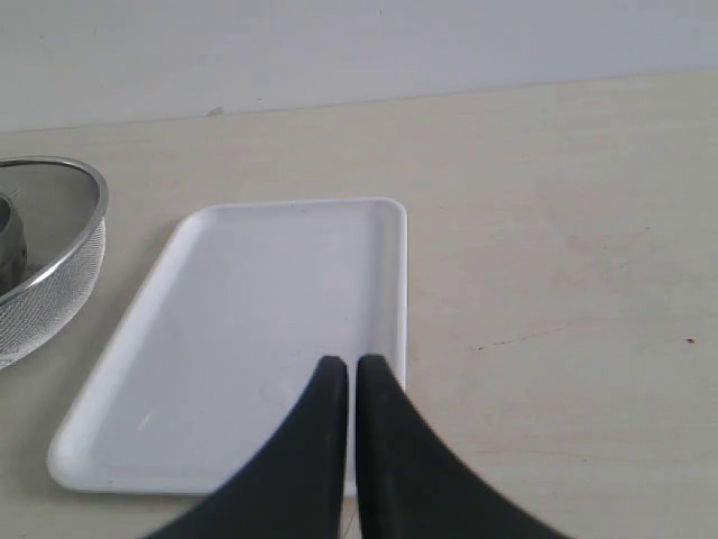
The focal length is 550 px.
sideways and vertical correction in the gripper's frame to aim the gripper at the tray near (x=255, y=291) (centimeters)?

left 7.0 centimeters, down 9.5 centimeters

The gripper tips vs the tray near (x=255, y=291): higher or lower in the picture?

lower

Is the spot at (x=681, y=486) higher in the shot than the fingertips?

no

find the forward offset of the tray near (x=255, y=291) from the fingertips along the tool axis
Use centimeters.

~25.9 centimeters

